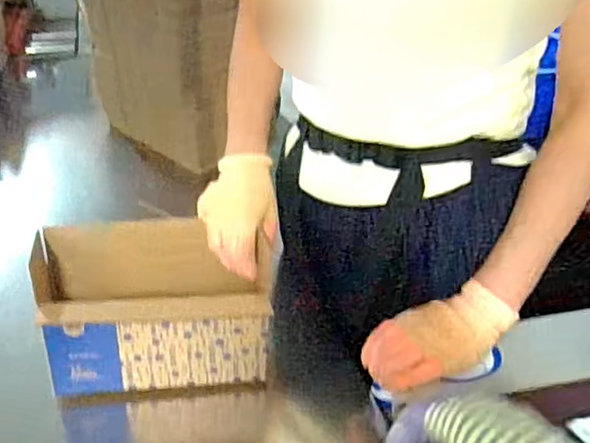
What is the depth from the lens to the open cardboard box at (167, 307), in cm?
69.4
